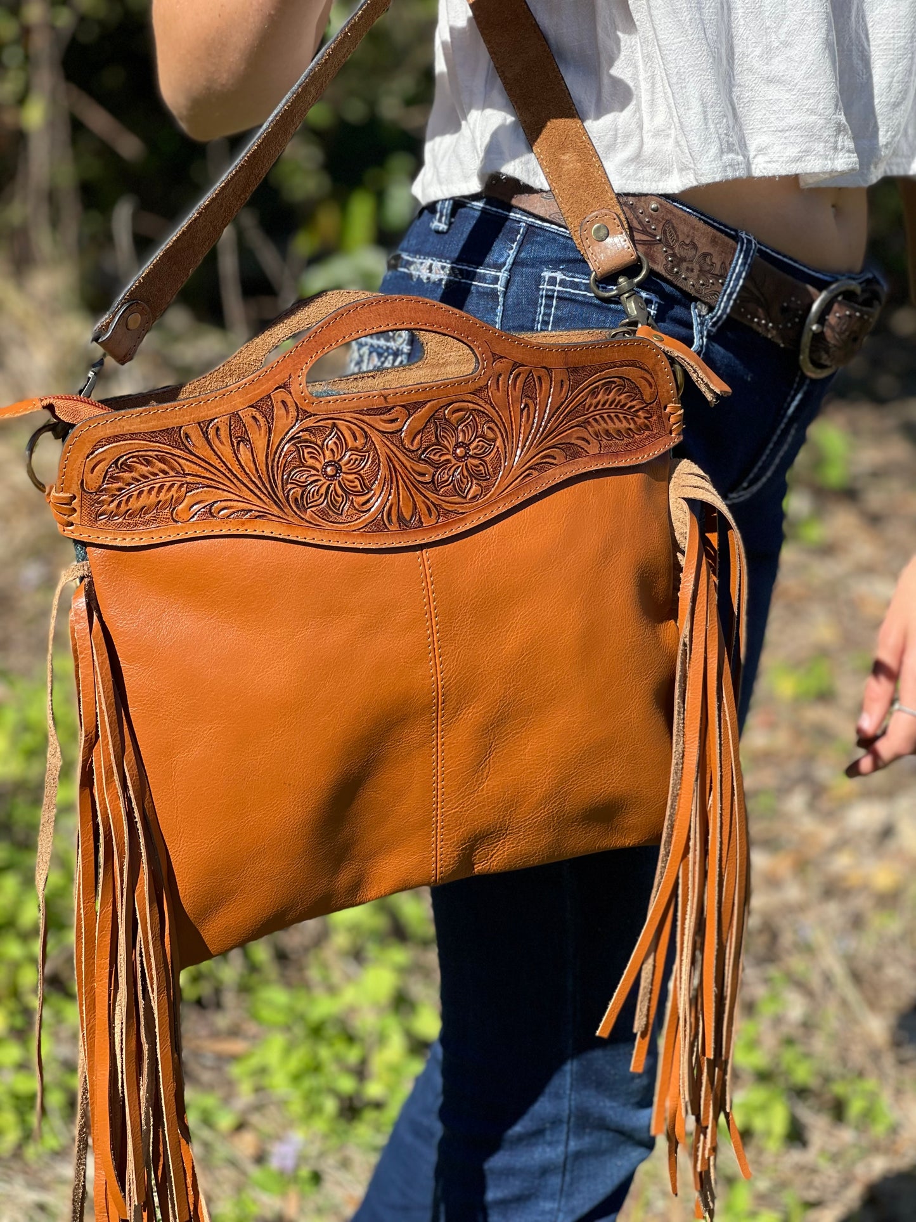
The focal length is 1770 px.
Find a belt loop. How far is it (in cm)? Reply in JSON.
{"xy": [727, 293], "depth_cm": 84.4}
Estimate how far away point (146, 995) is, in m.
0.786
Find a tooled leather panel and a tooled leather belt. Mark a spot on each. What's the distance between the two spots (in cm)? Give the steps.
Tooled leather panel: at (364, 453), depth ~ 78.5 cm
Tooled leather belt: at (707, 274), depth ~ 84.0 cm
Gap across the image ~ 18.4 cm
Depth gap = 84.0 - 78.5 = 5.5 cm
Total distance = sqrt(gap across the image**2 + depth gap**2) = sqrt(18.4**2 + 5.5**2) = 19.2 cm
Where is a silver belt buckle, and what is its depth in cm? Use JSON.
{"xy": [818, 325], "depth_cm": 87.8}
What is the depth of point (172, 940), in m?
0.786
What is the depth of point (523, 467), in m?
0.809
